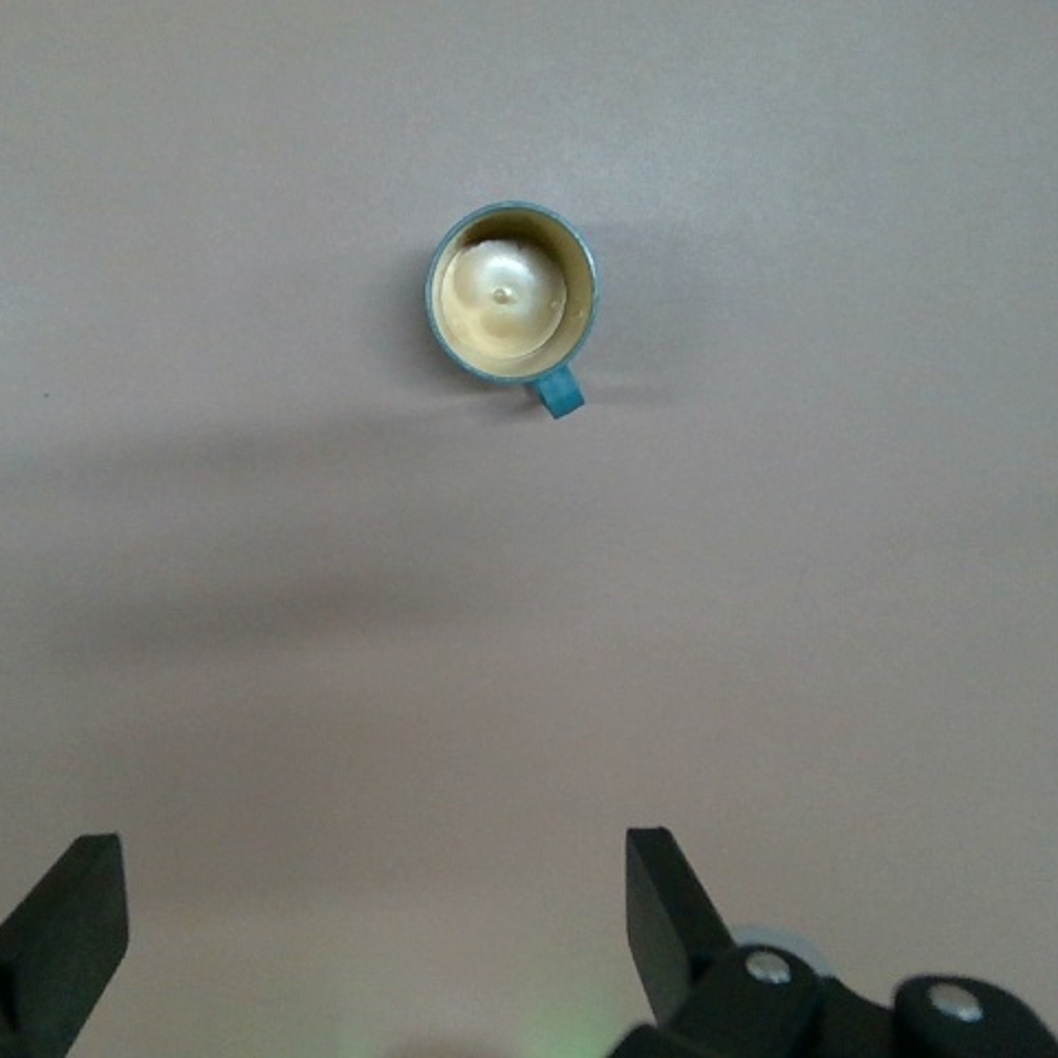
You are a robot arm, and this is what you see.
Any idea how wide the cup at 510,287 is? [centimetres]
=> 9.1 cm
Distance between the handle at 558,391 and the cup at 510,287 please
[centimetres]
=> 6.9 cm
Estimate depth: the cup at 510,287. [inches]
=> 19.1 in
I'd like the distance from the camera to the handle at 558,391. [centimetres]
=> 47.0 cm
